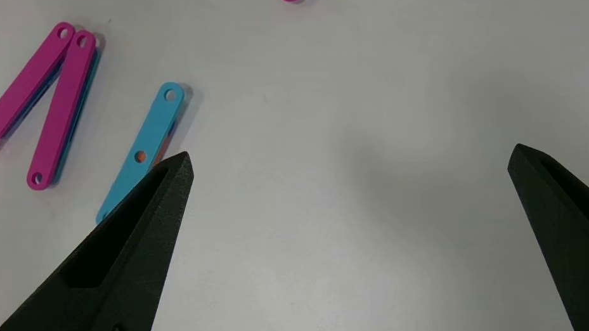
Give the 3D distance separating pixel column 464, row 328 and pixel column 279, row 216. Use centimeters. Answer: about 14.0cm
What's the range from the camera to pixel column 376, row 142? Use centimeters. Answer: about 28.2cm
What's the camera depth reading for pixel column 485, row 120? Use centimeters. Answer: about 26.7cm
